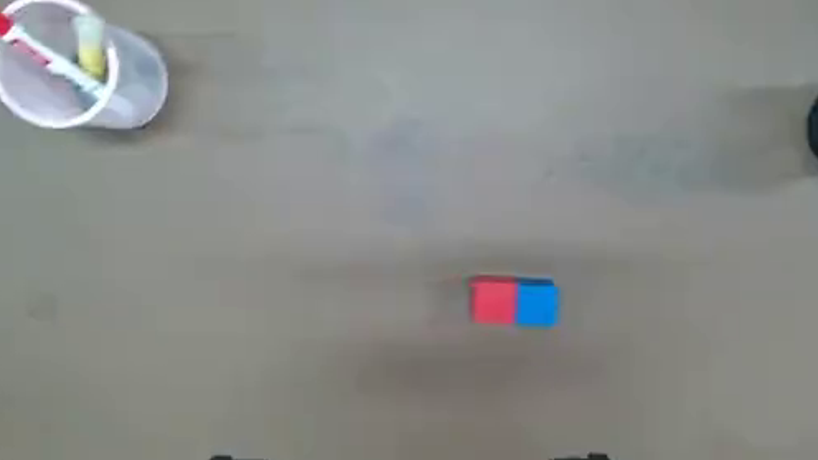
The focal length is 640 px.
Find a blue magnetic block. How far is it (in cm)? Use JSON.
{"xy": [538, 294], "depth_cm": 54.1}
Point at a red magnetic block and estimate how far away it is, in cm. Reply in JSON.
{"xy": [493, 297], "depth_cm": 54.1}
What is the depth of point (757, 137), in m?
0.56
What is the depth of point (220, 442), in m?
0.59
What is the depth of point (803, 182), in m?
0.57
